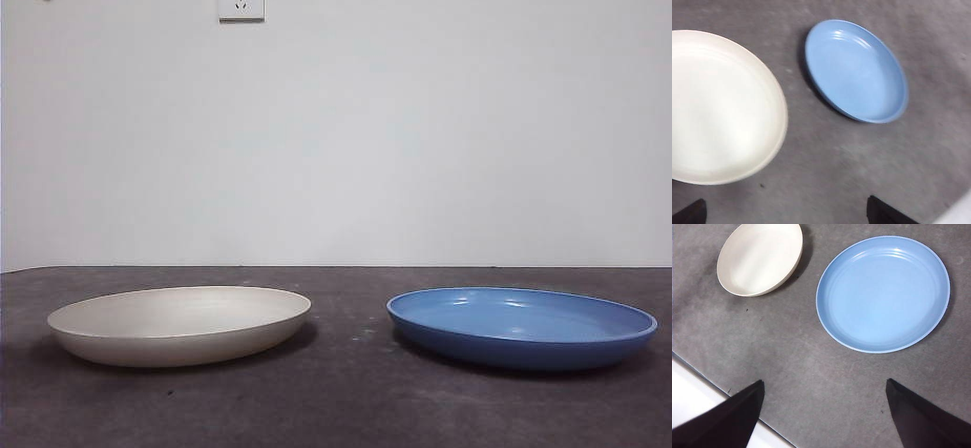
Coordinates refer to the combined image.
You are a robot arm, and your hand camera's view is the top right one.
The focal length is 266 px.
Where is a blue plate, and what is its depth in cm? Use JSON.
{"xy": [856, 70], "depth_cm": 47.9}
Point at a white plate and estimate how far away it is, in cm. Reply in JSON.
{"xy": [695, 105], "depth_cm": 33.3}
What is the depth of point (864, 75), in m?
0.482
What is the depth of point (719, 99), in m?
0.350
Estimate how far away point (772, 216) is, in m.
0.321
